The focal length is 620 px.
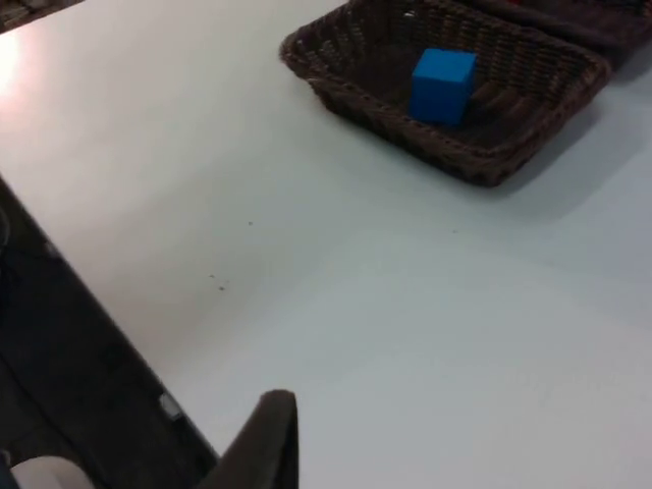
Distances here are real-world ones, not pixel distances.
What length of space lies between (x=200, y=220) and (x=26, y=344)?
3.490ft

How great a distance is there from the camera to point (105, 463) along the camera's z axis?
4.051 ft

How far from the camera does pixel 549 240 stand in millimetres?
524

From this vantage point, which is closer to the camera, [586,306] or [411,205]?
[586,306]

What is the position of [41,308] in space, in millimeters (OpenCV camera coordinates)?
(-685, 112, 1513)

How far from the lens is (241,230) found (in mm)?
561

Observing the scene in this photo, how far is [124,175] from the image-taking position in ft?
2.048

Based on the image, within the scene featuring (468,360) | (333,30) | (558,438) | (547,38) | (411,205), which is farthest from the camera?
(333,30)

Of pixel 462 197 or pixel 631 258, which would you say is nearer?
pixel 631 258

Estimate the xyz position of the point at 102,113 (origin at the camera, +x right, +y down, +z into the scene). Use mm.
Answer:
(-248, -166, 698)

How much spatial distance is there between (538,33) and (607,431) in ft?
1.293

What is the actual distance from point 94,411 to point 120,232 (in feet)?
2.848

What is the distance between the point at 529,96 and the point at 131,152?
41.2 cm

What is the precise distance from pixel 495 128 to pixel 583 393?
28.3 cm

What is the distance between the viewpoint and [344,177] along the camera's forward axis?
598 mm

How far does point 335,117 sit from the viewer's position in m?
0.662

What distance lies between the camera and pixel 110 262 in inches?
21.52

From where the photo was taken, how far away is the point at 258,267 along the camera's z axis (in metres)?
0.530

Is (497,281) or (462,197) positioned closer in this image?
(497,281)

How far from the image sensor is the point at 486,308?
484 mm

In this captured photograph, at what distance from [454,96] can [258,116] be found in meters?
0.212

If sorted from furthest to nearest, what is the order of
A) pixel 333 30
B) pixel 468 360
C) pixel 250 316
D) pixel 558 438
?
pixel 333 30, pixel 250 316, pixel 468 360, pixel 558 438

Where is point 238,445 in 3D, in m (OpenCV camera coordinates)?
(-0.013, 0.027, 0.092)
